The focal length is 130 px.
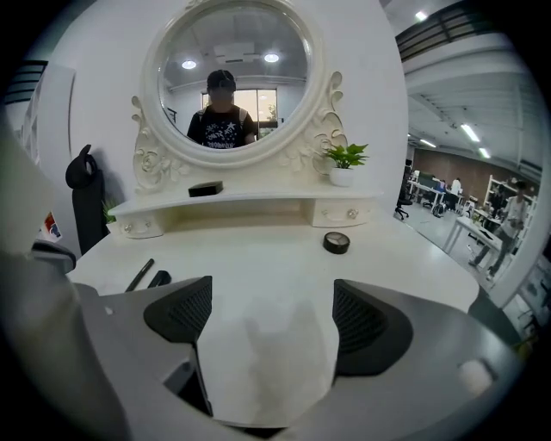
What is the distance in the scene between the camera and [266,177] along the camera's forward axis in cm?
34.6

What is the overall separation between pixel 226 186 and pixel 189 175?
119mm

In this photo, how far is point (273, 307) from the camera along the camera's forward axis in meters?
0.14

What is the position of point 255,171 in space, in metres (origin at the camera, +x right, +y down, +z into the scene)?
(-0.051, -0.123, 0.337)

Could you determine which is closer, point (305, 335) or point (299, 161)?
point (305, 335)

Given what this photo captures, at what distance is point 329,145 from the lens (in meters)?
0.30

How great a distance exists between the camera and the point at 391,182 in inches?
15.34

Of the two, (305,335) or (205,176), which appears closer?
(305,335)

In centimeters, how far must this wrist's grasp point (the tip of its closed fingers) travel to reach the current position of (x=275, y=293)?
6.6

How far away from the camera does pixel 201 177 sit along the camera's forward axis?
1.074 feet

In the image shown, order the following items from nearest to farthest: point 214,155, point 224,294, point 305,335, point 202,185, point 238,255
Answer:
point 305,335, point 224,294, point 238,255, point 202,185, point 214,155

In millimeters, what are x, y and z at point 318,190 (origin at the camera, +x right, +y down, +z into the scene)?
(94, -57, 267)

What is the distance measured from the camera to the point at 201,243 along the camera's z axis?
25.4 cm

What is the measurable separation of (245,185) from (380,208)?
0.47 meters

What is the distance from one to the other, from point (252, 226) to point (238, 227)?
36 mm

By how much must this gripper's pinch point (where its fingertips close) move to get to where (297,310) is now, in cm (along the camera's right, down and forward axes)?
(3.4, 5.6, 2.6)

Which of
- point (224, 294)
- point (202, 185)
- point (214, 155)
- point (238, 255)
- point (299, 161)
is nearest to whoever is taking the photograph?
point (224, 294)

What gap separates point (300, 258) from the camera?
0.21m

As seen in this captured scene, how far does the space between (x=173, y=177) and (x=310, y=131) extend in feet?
1.33

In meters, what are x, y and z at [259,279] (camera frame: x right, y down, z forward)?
(-0.021, 0.089, 0.175)

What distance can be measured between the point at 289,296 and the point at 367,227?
0.27m

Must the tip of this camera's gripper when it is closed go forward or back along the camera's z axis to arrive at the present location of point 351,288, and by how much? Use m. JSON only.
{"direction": "back", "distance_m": 0.042}

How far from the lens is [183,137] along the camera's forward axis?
0.894 ft

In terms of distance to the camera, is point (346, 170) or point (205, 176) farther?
point (205, 176)

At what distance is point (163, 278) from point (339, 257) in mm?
283

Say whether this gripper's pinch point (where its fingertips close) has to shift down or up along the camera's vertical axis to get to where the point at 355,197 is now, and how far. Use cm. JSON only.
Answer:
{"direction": "up", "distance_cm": 9.6}

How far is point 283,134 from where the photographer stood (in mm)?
293
